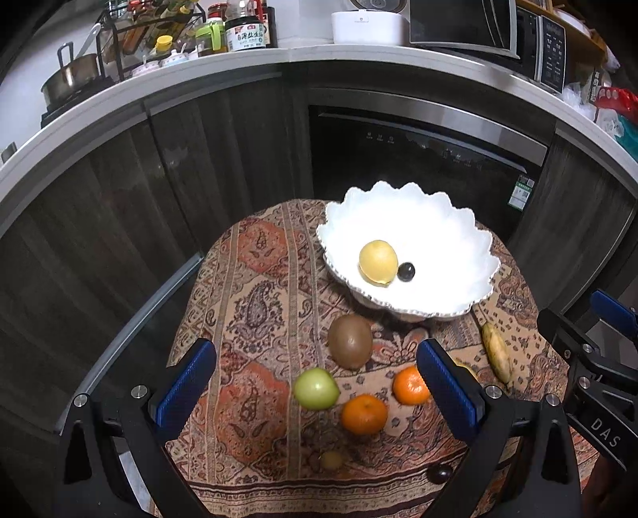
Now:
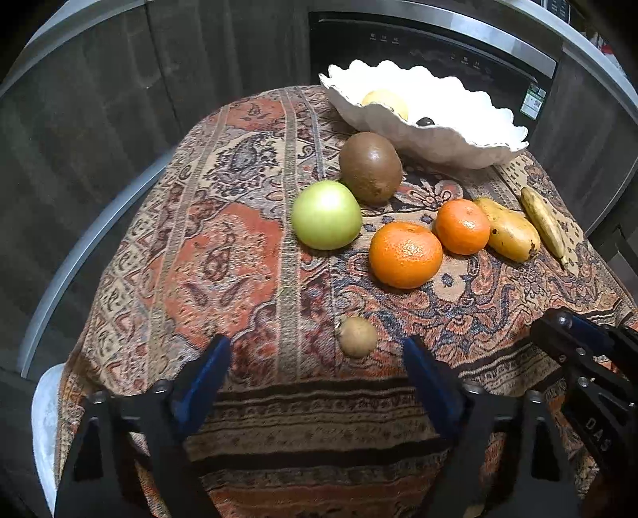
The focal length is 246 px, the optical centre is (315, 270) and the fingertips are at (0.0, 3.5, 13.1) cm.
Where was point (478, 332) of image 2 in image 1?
[411, 454]
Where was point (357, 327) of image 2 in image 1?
[330, 458]
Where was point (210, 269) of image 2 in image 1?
[244, 415]
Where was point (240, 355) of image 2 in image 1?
[266, 464]
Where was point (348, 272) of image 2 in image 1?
[330, 419]
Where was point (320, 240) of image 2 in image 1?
[312, 405]
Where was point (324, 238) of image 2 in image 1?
[315, 404]
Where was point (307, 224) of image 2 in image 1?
[304, 396]
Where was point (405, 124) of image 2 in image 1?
[381, 305]
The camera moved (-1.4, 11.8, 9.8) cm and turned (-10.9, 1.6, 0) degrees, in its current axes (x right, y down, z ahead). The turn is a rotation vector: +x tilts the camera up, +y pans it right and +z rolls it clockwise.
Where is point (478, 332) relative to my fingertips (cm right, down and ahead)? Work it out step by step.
In image 1: (411, 454)
Lens distortion: significant, but it mostly cancels in the depth
With the camera's turn undone = (411, 454) rotated by (10.9, -1.6, 0) degrees = (393, 388)
Shift in x = 393 - 478 = -85 px
Pixels from centre = 393 - 315 = 78 px
Depth = (focal length * move right - pixels from centre * move ahead) / shift = (246 * (-1.4) - 78 * 9.8) / (-85) = (-344.4 - 764.4) / (-85) = -1108.8 / (-85) = 13.0 cm
Right of the camera ≈ 10.5 cm
Down from the camera ≈ 4.1 cm
Offset = (right, down, depth) - fingertips = (10.5, 4.1, 13.0) - (0.0, 3.5, 13.1) = (10.5, 0.6, -0.1) cm
Between the fingers? no
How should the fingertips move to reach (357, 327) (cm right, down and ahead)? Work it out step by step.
In image 1: (330, 458)
Lens distortion: too large to triangulate
Depth ≈ 12.9 cm
Right of the camera = (x - centre x) * depth / focal length = (357 - 315) * 12.9 / 246 = 2.2 cm
Down from the camera = (y - centre y) * depth / focal length = (327 - 270) * 12.9 / 246 = 3.0 cm
Offset = (right, down, depth) - fingertips = (2.2, 3.0, 12.9) - (0.0, 3.5, 13.1) = (2.2, -0.5, -0.2) cm
Between the fingers? maybe
